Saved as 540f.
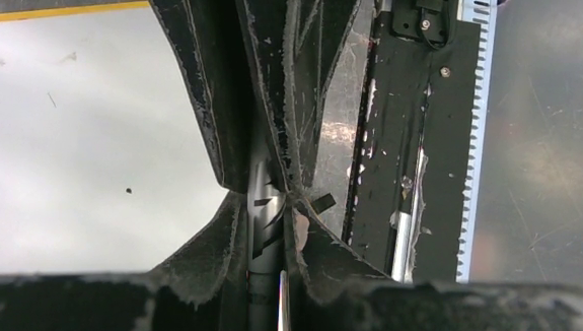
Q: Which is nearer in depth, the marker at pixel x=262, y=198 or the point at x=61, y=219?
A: The marker at pixel x=262, y=198.
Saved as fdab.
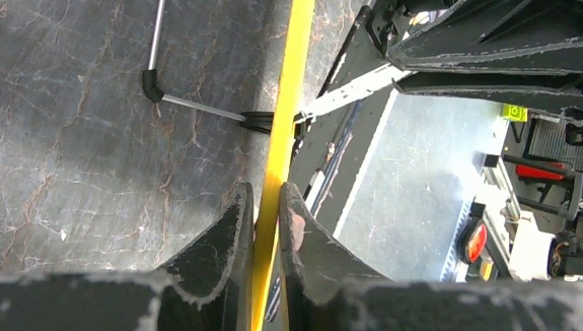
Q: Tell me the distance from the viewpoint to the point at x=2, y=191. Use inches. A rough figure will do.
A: Approx. 10 inches.
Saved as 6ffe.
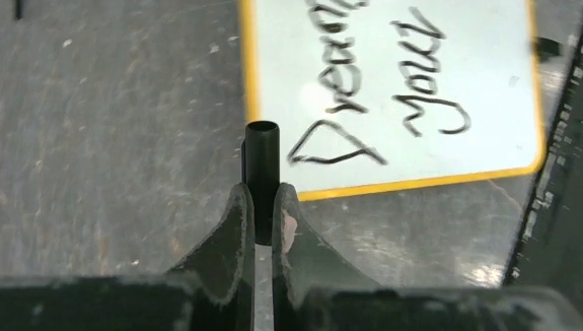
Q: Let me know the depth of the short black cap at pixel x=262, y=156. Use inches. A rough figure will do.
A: Approx. 5 inches.
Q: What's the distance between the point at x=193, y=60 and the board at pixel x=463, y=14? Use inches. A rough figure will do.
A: Approx. 11 inches.
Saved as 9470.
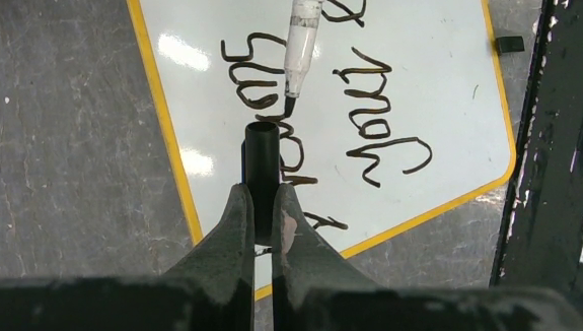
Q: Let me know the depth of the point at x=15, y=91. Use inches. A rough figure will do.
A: Approx. 19 inches.
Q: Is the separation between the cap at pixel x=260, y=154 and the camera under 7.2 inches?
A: Yes.
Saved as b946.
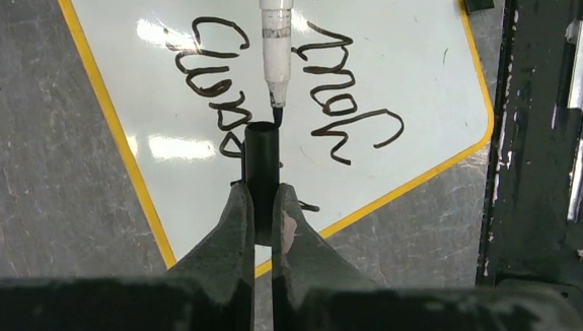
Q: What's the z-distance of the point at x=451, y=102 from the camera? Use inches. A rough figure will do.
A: Approx. 13 inches.
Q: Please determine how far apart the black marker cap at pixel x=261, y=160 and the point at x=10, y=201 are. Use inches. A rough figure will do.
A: Approx. 20 inches.
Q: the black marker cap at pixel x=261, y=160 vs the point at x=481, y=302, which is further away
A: The black marker cap at pixel x=261, y=160.
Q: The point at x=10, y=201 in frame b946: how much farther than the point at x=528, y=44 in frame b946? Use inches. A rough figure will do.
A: Approx. 6 inches.
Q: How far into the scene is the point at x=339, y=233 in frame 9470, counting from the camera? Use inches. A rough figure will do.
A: Approx. 12 inches.
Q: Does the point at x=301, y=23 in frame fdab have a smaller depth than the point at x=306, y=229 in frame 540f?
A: No.
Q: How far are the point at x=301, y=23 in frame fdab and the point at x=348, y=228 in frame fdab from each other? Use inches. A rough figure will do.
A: Approx. 17 inches.
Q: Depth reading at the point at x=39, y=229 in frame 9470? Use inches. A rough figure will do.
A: Approx. 21 inches.
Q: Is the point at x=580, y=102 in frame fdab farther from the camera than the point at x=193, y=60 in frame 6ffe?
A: No.
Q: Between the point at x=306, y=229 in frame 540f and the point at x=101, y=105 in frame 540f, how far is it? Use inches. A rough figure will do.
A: Approx. 10 inches.
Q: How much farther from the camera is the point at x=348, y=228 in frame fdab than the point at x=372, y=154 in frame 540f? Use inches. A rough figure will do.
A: 4 inches.
